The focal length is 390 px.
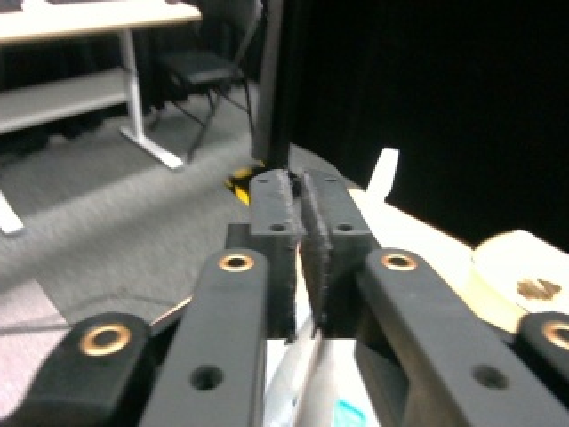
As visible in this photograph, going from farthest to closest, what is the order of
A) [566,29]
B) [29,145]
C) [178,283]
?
[29,145] > [178,283] > [566,29]

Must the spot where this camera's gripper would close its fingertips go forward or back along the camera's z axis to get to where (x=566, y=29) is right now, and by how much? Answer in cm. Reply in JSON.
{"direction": "forward", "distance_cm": 88.9}

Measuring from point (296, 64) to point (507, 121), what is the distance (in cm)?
77.3

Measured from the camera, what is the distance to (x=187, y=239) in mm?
1577

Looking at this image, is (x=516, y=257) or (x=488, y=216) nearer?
(x=516, y=257)

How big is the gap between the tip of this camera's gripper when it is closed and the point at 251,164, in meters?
1.99

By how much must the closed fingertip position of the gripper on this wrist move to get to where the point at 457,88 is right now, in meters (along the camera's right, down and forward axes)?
(0.539, -0.397, 1.125)

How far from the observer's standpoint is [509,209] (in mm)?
1244

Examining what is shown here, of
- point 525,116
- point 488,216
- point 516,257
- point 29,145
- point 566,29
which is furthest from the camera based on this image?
point 29,145

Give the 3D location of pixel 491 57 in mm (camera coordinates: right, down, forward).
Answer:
(599, -452, 1141)

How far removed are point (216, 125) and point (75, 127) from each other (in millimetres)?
794

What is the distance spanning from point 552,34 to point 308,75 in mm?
883

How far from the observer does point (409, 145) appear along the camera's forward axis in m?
1.43

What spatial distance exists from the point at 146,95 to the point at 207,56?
1.359ft

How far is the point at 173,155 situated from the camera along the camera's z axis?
6.578 ft

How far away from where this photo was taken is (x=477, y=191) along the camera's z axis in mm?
1301

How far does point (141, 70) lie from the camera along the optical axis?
206.5 centimetres

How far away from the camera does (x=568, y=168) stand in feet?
3.58

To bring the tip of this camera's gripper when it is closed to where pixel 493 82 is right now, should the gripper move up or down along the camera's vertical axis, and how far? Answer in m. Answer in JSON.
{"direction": "up", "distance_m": 0.388}

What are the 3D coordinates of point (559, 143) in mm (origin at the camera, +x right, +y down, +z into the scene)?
(752, -193, 1088)

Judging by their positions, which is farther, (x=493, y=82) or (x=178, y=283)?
(x=178, y=283)

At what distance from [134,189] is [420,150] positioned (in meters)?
1.26

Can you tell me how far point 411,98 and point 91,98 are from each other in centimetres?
149.3

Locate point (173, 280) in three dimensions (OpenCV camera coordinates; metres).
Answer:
(-0.410, 0.245, 1.399)

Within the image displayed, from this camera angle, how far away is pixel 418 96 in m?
1.34

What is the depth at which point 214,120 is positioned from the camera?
8.017 feet
